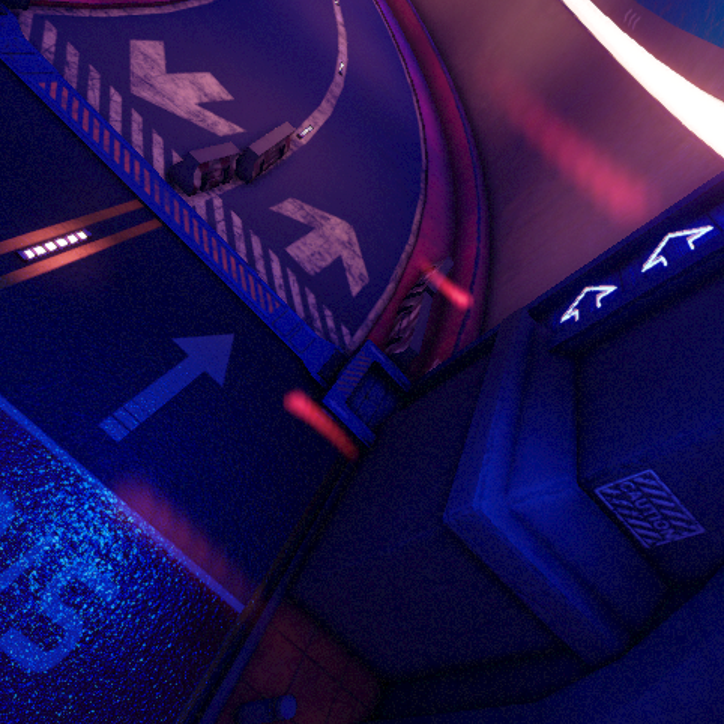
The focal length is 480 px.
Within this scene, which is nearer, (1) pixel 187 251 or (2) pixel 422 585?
(2) pixel 422 585

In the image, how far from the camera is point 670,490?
4.39 m

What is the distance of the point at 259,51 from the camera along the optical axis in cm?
1589

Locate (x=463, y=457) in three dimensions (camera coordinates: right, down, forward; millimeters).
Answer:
(1152, 1059, 5364)

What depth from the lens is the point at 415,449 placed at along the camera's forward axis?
7460mm

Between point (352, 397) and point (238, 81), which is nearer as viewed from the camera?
point (352, 397)

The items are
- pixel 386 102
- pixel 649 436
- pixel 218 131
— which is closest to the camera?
pixel 649 436

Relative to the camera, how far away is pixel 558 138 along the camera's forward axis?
17.2 metres

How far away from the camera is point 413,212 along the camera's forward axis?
57.3 ft

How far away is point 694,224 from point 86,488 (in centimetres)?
925

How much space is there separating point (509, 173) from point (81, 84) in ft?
49.1

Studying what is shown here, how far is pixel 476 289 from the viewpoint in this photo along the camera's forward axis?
1402cm

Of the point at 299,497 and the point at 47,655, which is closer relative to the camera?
the point at 47,655

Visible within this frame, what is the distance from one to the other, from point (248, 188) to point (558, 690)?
36.9ft

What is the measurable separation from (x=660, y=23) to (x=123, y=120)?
1623cm

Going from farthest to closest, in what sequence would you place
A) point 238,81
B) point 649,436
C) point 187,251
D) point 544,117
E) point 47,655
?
point 544,117 → point 238,81 → point 187,251 → point 47,655 → point 649,436

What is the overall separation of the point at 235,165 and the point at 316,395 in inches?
225

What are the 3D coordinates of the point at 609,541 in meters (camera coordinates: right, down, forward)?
(2.54, 1.83, 4.83)

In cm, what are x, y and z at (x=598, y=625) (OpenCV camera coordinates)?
(236, 260, 472)

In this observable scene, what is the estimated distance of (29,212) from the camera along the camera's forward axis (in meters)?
7.79

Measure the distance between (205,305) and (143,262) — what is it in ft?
4.11

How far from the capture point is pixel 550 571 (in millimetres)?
4644

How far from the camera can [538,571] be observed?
4585mm
